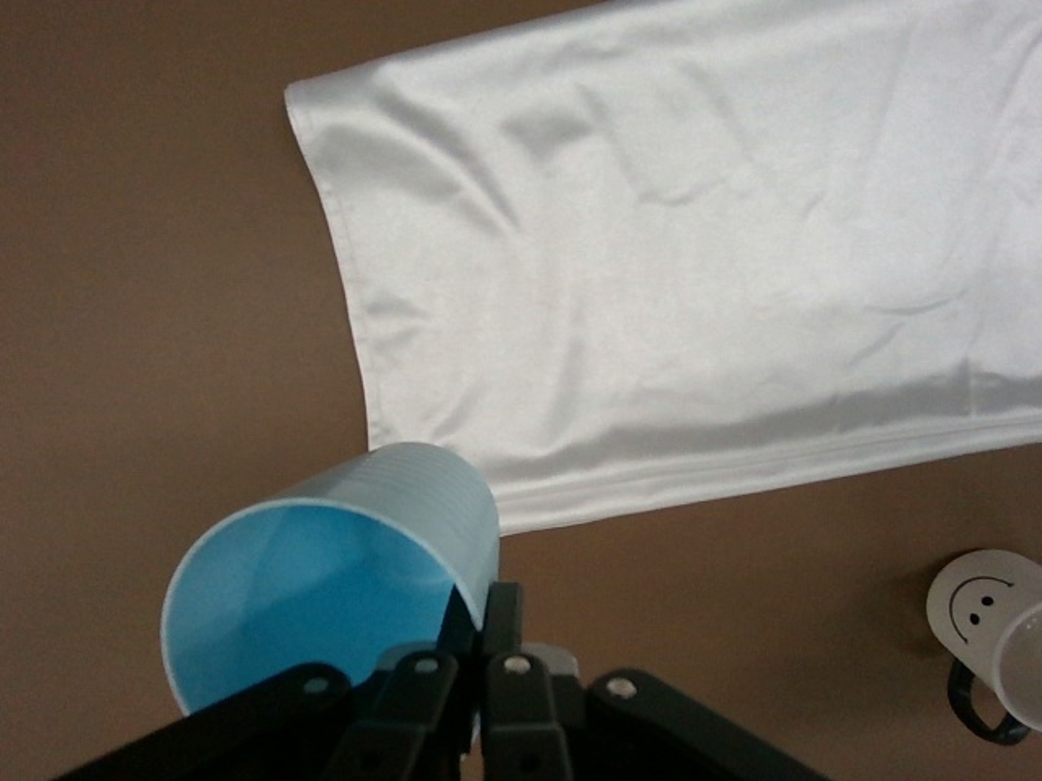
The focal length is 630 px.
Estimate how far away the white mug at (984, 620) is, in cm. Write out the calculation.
True size ≈ 12.8 cm
Opposite edges: (984, 550), (984, 737)
Size in the image = 737 - 550 = 187 px
Depth = focal length * true size / size in the image = 630 * 12.8 / 187 = 43.1 cm
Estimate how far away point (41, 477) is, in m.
0.504
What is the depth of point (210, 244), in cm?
46.9
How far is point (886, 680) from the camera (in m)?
0.481
